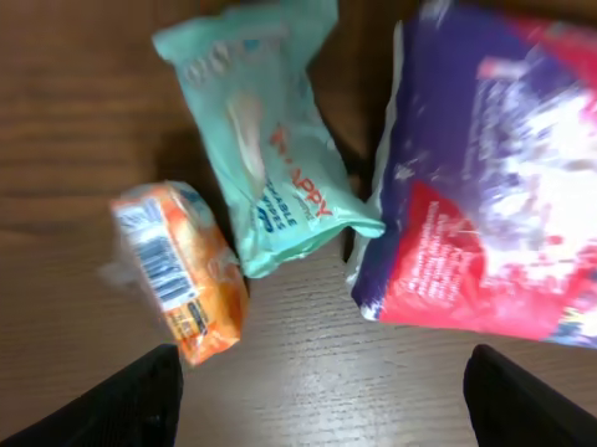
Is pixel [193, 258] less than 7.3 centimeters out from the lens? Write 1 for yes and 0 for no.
0
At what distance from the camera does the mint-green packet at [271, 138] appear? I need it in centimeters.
Maybe 16.7 centimeters.
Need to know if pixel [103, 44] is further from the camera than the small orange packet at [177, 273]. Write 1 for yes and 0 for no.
1
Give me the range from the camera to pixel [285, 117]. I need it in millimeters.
The depth is 168 millimeters.
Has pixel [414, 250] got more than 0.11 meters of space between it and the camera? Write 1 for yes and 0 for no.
1
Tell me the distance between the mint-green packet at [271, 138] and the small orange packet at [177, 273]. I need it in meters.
Around 0.068 meters, point to point.
